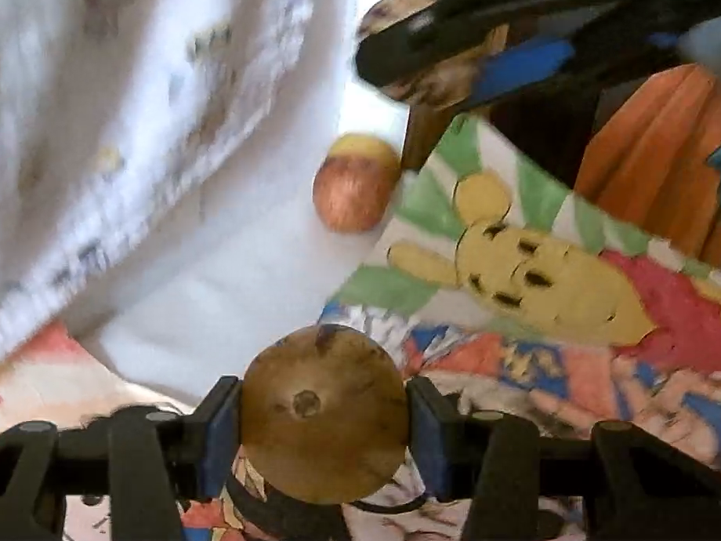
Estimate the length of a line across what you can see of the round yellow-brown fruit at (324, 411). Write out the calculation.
Actual span ≈ 4.5 cm
Endpoints: (324, 325), (324, 504)
Span in pixels = 504 - 325 = 179 px
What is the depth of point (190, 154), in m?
0.319
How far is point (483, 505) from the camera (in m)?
0.071
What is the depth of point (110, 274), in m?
0.338
